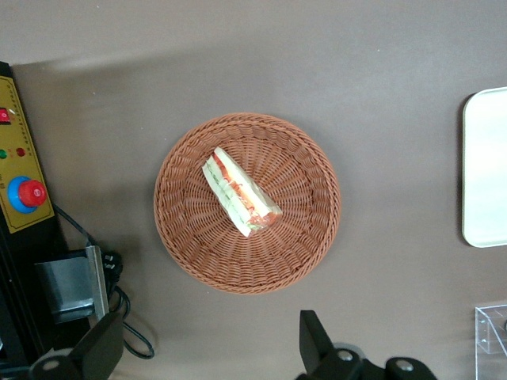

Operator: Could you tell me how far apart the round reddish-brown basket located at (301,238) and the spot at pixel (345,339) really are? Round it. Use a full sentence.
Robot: The distance separating the round reddish-brown basket located at (301,238) and the spot at pixel (345,339) is roughly 23 centimeters.
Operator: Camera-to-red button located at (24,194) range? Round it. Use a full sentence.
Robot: In this image, the depth of the red button located at (24,194) is roughly 46 centimeters.
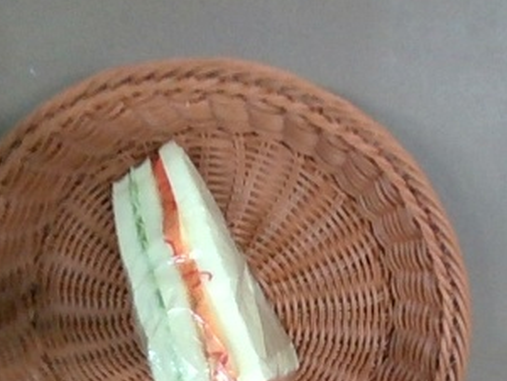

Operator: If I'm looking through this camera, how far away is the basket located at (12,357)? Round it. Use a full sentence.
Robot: The scene depth at the basket located at (12,357) is 39 centimeters.
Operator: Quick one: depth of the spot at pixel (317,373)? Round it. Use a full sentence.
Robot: The distance between the lens and the spot at pixel (317,373) is 39 centimeters.
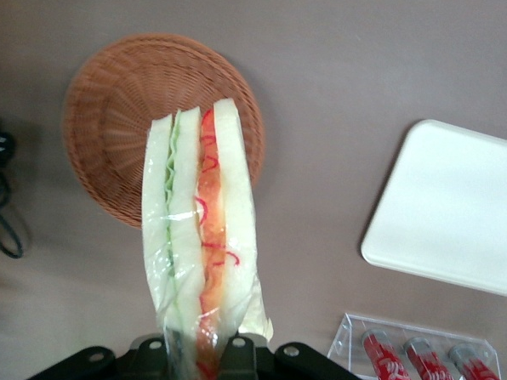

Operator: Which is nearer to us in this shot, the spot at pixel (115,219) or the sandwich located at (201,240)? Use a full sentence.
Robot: Between the spot at pixel (115,219) and the sandwich located at (201,240), the one closer to the camera is the sandwich located at (201,240).
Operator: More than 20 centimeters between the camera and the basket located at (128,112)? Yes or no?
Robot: Yes
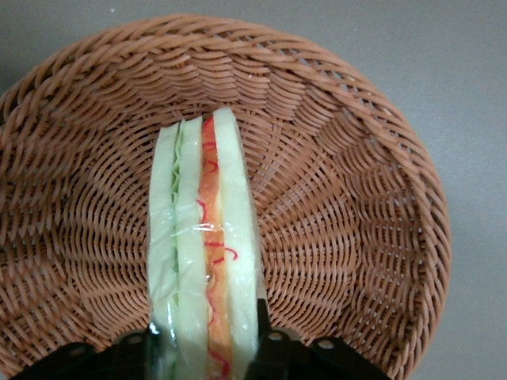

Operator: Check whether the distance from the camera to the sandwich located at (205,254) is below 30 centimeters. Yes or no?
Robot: Yes
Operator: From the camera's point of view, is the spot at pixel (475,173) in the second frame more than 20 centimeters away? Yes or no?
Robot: Yes
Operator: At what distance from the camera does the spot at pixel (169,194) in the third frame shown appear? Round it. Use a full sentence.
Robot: The camera sees the spot at pixel (169,194) in the third frame shown at a depth of 14 centimeters.
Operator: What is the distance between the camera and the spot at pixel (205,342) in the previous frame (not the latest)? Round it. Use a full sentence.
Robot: From the lens, the spot at pixel (205,342) in the previous frame (not the latest) is about 12 centimeters away.
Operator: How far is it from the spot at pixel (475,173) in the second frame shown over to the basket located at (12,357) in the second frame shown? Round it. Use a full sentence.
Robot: distance from the spot at pixel (475,173) in the second frame shown to the basket located at (12,357) in the second frame shown is roughly 30 centimeters
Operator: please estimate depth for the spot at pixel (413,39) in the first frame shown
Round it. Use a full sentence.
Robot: Along the camera's viewing axis, the spot at pixel (413,39) in the first frame shown is 47 centimeters out.
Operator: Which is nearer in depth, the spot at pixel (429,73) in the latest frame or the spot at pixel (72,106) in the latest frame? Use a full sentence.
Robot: Of the spot at pixel (429,73) in the latest frame and the spot at pixel (72,106) in the latest frame, nearest the camera position is the spot at pixel (72,106) in the latest frame.
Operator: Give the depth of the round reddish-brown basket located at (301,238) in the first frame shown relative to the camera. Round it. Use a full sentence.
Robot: The range from the camera to the round reddish-brown basket located at (301,238) in the first frame shown is 53 centimeters.
